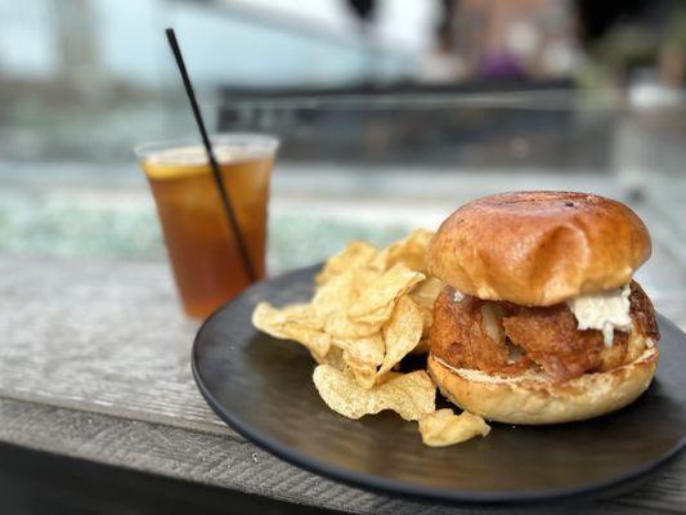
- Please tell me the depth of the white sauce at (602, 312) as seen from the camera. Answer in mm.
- About 496 millimetres.
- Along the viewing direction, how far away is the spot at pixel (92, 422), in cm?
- About 57.0 centimetres.
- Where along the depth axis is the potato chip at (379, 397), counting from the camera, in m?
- About 0.508 metres.
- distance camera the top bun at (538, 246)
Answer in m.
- About 0.479 metres.
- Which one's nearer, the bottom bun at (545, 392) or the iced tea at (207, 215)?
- The bottom bun.
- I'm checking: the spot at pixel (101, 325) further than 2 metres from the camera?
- No.
